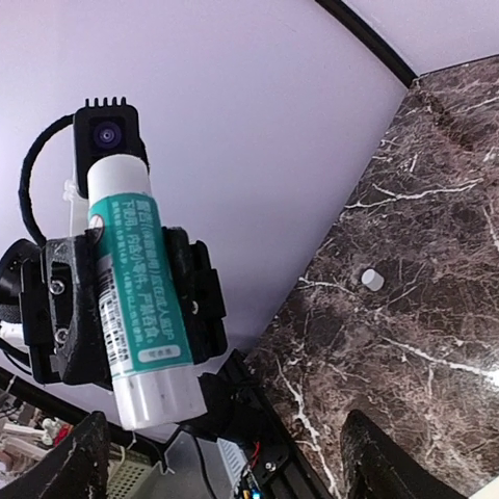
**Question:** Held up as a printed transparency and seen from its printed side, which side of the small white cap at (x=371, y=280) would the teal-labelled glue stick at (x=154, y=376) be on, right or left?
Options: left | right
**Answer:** left

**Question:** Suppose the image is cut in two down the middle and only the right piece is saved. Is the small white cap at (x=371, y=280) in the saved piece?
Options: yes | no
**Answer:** yes

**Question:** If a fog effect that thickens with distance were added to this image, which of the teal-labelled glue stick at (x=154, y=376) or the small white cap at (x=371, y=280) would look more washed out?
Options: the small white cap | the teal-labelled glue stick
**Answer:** the small white cap

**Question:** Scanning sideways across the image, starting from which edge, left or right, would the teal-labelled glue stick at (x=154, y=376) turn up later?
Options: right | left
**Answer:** right

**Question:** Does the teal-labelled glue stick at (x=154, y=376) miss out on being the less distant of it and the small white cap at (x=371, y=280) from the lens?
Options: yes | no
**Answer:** no

